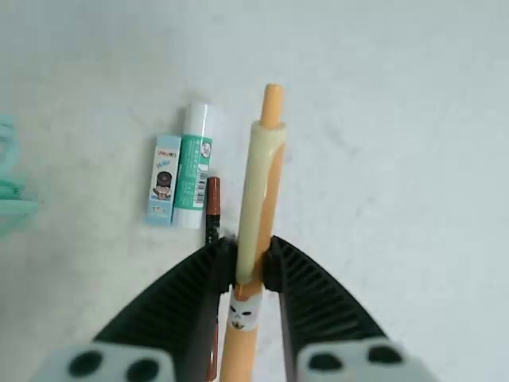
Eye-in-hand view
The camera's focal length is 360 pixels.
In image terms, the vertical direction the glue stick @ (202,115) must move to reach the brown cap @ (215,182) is down.
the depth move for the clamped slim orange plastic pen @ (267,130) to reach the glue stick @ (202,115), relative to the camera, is farther
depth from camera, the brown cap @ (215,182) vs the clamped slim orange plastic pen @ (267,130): farther
